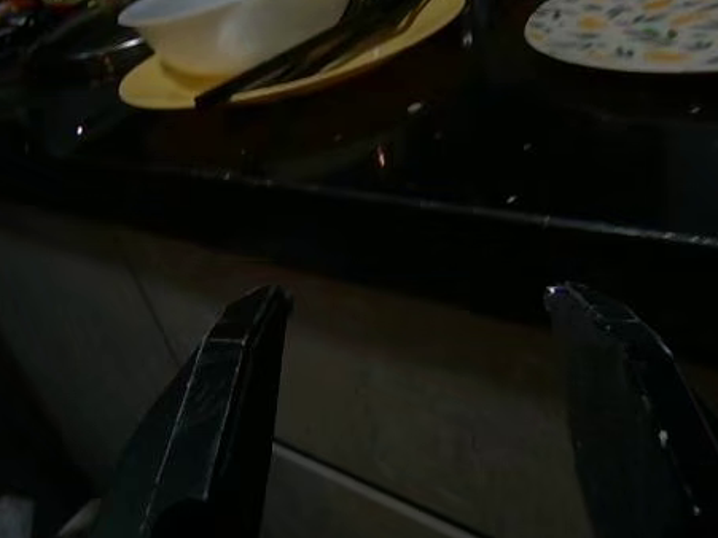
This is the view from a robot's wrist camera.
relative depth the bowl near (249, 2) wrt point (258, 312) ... 24.6cm.
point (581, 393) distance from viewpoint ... 9.6cm.
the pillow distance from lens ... Not in frame.
